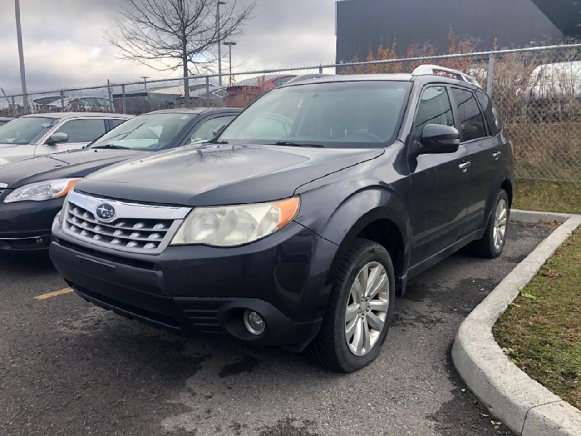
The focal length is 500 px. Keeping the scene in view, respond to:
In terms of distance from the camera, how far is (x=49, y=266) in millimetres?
4988

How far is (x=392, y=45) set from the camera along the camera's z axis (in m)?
12.7

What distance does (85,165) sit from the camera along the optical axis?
482cm

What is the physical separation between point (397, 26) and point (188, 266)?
2898cm

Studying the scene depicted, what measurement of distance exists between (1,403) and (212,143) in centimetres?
228

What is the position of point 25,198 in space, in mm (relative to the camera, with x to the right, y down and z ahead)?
(-2336, -170, 4410)

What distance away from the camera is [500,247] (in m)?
5.32

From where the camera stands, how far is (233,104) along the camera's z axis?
11.4 meters

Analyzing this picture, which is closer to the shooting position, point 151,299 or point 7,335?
point 151,299

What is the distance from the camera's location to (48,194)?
4.45m

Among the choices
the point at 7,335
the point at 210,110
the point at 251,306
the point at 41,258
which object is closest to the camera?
the point at 251,306

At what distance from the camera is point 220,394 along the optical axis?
2.70 meters

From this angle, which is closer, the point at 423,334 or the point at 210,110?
the point at 423,334

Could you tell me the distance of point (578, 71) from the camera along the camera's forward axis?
760 centimetres

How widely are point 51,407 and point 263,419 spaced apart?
109cm

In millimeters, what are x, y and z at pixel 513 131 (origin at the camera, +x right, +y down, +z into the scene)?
(3678, -1426, 8258)

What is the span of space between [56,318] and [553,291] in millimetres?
3735

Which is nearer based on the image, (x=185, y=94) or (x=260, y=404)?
(x=260, y=404)

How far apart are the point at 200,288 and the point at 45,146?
5558 millimetres

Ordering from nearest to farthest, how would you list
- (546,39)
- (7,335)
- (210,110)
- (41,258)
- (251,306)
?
(251,306)
(7,335)
(41,258)
(210,110)
(546,39)

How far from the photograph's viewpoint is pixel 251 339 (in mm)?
2484

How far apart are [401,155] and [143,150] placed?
3.35m

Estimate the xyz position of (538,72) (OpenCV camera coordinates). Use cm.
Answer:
(390, -229, 789)
